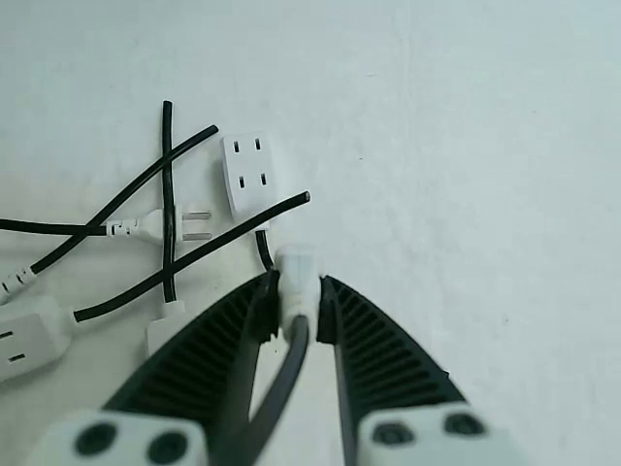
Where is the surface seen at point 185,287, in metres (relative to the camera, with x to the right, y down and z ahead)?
(-0.064, 0.033, 0.238)

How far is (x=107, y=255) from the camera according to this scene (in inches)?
9.57

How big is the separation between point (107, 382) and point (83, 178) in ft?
0.387

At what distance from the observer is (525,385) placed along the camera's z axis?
226 millimetres

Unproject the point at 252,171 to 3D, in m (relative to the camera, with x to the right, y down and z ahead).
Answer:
(-0.029, -0.030, 0.243)

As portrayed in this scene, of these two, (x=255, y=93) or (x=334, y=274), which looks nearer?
(x=334, y=274)

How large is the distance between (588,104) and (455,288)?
167 mm

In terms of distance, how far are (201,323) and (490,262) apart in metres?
0.194

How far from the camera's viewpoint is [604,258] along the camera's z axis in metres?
0.254

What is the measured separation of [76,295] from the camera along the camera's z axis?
0.234 m

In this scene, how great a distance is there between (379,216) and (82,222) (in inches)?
6.68

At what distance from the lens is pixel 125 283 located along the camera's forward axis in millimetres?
237

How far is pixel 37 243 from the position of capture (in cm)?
24.5

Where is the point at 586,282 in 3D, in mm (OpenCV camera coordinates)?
(158, 32, 248)

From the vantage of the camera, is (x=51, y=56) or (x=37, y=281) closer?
(x=37, y=281)

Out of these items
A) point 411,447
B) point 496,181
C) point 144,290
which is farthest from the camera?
point 496,181

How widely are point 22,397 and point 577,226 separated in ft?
1.027

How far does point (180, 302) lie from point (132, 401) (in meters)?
0.152

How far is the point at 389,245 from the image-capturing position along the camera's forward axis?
0.252 meters

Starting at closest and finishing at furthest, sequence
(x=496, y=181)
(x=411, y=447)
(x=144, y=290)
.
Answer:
(x=411, y=447) → (x=144, y=290) → (x=496, y=181)

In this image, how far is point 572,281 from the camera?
24.8cm

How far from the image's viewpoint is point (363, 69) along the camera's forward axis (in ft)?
0.986

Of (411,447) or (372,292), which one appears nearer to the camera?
(411,447)
